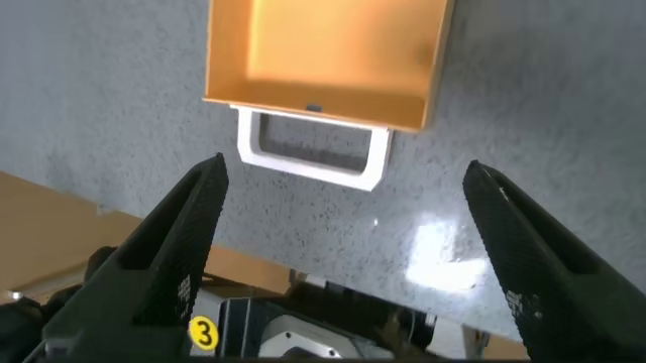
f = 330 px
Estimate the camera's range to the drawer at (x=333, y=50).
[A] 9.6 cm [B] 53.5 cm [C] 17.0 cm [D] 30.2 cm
D
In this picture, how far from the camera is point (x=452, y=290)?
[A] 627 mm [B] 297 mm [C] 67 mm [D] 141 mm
B
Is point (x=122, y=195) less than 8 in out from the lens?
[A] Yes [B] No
B
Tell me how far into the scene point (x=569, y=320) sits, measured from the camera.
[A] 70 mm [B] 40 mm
A
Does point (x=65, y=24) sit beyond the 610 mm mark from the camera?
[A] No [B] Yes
A
